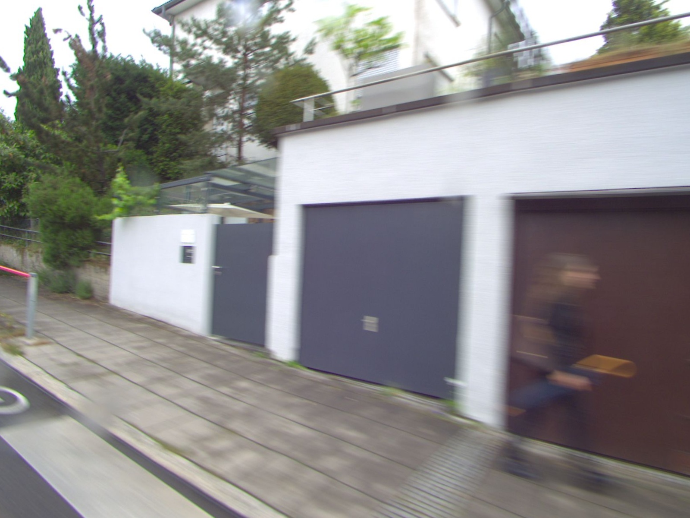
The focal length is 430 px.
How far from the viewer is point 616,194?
3.44m

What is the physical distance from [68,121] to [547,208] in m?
10.1

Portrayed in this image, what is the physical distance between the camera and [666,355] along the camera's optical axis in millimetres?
3430

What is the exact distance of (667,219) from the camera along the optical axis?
11.4 feet

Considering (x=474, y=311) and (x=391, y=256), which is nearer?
(x=474, y=311)

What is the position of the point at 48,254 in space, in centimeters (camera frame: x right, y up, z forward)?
(-616, 10, 895)

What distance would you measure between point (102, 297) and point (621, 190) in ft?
29.1

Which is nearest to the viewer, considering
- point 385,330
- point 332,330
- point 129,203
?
point 385,330

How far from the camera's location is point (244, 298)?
618 cm

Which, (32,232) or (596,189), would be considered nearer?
(596,189)

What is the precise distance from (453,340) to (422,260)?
34.1 inches

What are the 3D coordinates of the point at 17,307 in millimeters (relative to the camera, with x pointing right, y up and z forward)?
(-5706, -809, 7473)

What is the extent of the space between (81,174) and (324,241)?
280 inches

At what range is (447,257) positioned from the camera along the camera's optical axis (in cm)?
442

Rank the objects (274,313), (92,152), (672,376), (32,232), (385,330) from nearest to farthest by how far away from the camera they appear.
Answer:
(672,376)
(385,330)
(274,313)
(92,152)
(32,232)

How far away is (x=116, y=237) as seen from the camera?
830 centimetres

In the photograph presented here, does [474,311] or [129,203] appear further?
[129,203]

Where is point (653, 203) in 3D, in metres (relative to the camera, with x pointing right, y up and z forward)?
(2.58, 0.45, 3.53)

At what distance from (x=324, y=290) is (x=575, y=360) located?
2960 millimetres

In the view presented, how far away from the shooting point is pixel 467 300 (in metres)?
4.27

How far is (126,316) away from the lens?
24.7ft

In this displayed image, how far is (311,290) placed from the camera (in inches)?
216

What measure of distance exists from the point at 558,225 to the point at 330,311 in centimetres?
272
